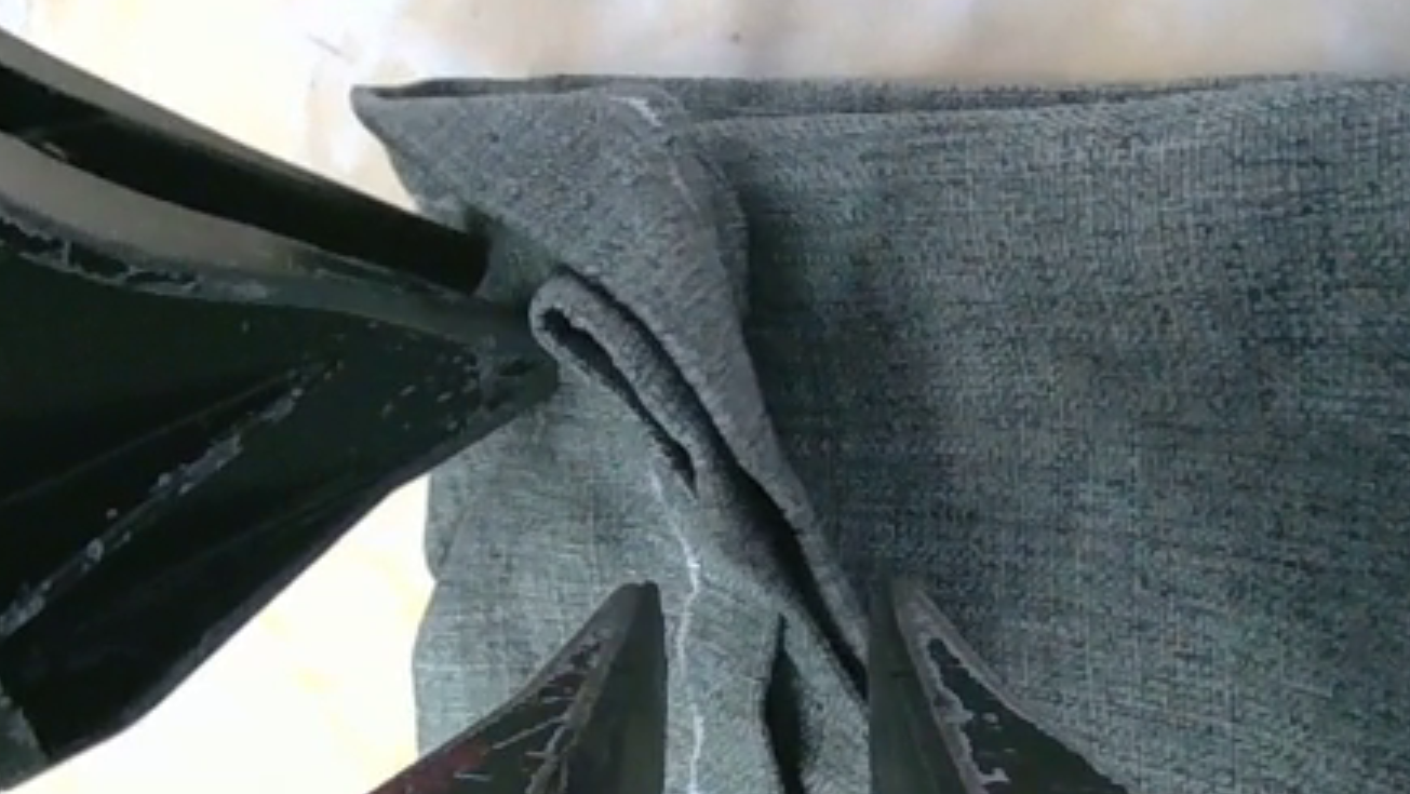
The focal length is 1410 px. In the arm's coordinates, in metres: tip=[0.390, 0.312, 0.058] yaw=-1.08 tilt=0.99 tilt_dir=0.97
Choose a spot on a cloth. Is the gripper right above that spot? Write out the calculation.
Cloth: at (1220, 367)
Where the gripper would land: (942, 569)
Gap right in the image ≈ 0.039 m
Gap up in the image ≈ 0.027 m
Image right, in the arm's axes = (cos(yaw), sin(yaw)) = (cos(-1.08), sin(-1.08)) = (0.471, -0.882)
Image up, in the arm's axes = (-sin(yaw), cos(yaw)) = (0.882, 0.471)
Move = gap right · image right + gap up · image up = 0.039 · (0.471, -0.882) + 0.027 · (0.882, 0.471) = (0.042, -0.022) m
New position = tip + move = (0.390, 0.312) + (0.042, -0.022) = (0.432, 0.290) m
Distance to move = √(0.042² + (-0.022)²) = 0.047 m
Lined up (within 0.02 m)? 0.047 ≥ 0.02, so no
